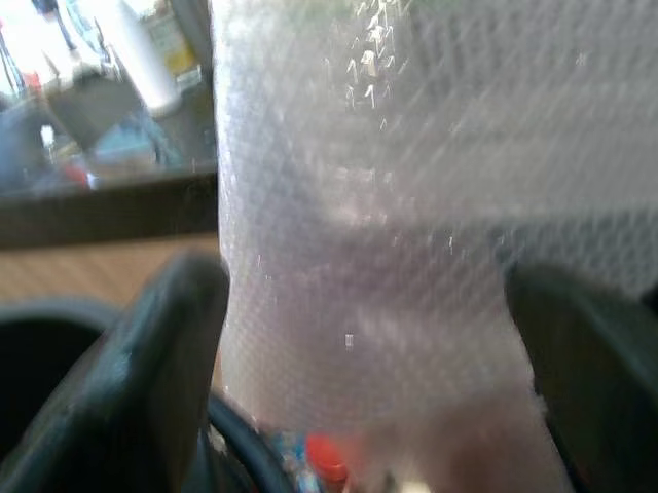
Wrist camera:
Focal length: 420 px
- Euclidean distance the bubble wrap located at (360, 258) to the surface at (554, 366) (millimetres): 82
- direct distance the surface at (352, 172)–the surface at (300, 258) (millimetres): 44
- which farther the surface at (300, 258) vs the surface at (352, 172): surface at (300, 258)
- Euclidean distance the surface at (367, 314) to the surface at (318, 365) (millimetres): 36
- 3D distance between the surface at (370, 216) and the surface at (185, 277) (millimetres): 77
